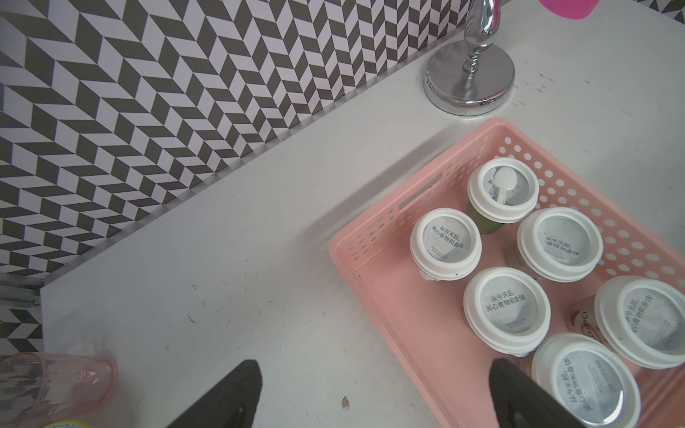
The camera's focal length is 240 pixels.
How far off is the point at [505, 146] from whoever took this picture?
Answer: That's 0.303 metres.
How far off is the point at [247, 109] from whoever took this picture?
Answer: That's 0.382 metres.
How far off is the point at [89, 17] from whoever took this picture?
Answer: That's 0.237 metres.
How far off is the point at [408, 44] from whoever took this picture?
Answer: That's 0.459 metres.
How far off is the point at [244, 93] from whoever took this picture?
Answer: That's 0.362 metres.
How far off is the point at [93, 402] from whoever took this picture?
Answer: That's 0.283 metres.
